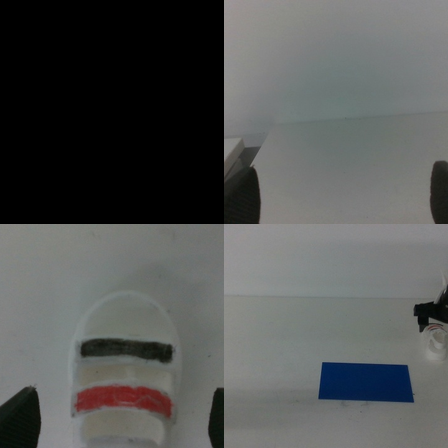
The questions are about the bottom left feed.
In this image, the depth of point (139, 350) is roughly 13 cm.
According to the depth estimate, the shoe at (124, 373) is 13 cm from the camera.
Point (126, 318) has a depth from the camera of 13 cm.
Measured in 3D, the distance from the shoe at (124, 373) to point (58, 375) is 4 cm.
